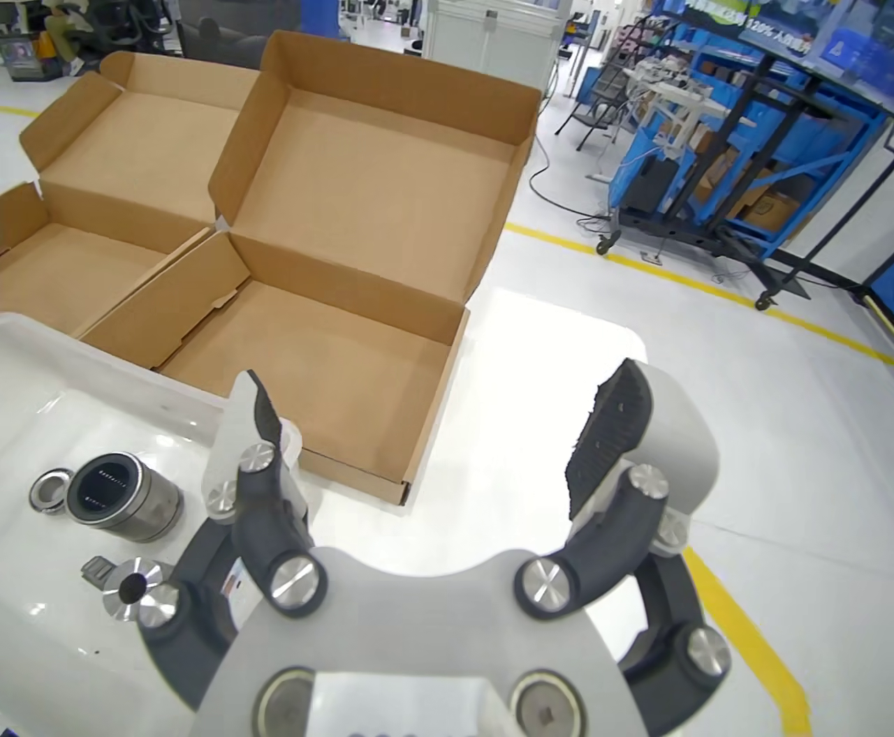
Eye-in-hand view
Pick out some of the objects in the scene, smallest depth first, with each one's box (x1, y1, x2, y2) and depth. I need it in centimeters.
metal cylindrical bearing: [66, 453, 183, 542]; 22.9 cm
open cardboard box: [84, 31, 541, 503]; 38.9 cm
open cardboard box: [20, 52, 258, 248]; 44.3 cm
blue rolling cart: [597, 23, 886, 310]; 169.9 cm

